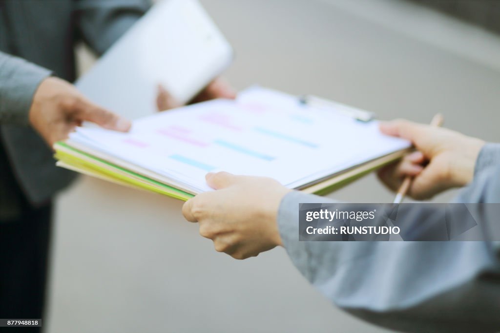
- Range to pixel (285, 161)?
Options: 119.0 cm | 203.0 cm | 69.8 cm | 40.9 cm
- 69.8 cm
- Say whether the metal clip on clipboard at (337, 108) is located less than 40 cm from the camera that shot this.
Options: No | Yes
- No
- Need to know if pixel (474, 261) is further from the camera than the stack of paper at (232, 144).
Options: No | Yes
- No
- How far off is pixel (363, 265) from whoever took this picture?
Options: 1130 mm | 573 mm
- 573 mm
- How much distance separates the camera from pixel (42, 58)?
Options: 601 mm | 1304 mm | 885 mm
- 885 mm
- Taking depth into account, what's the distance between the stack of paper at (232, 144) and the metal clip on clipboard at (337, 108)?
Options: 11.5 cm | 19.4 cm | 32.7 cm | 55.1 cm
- 19.4 cm
